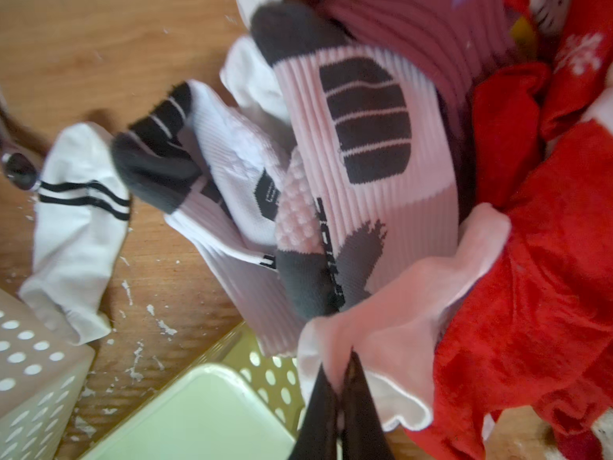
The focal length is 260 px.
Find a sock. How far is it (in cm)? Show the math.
Position in the image: (82, 206)
Edge pixels: (60, 336), (95, 124)
Apparent span = √((95 − 60)² + (336 − 124)²) = 215 px
Real span ≈ 16.5 cm
Depth = focal length × real span ÷ apparent span = 260 × 16.5 ÷ 215 = 20.0 cm
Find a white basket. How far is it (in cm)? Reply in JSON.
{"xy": [27, 368], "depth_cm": 19.7}
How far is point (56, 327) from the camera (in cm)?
21.8
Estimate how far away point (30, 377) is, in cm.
19.3
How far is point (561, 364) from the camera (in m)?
0.140
